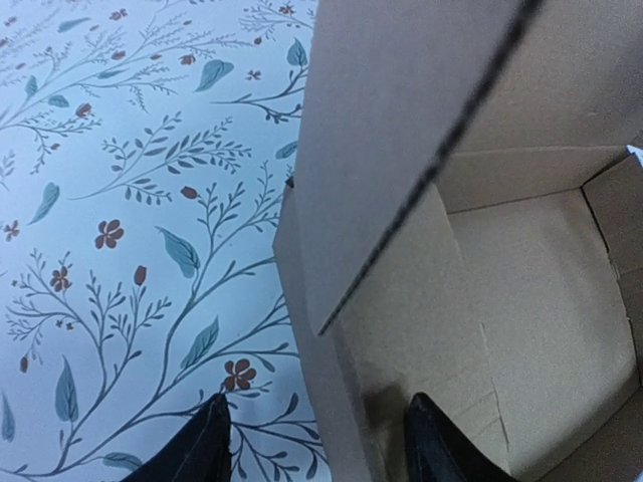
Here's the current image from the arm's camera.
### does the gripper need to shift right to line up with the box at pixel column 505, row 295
yes

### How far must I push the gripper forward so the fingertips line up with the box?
8.7 centimetres

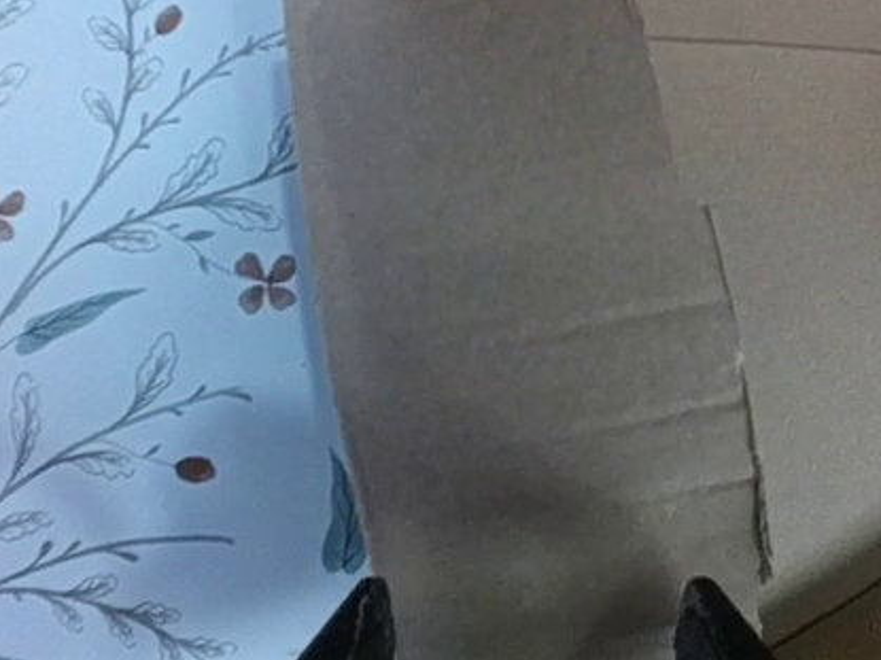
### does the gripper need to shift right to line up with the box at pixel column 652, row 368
yes

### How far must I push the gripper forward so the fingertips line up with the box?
2.1 centimetres

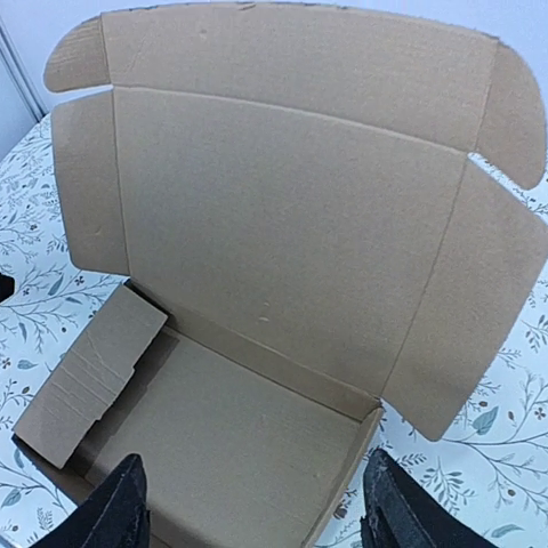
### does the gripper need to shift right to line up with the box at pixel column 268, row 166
yes

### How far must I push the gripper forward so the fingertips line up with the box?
16.7 centimetres

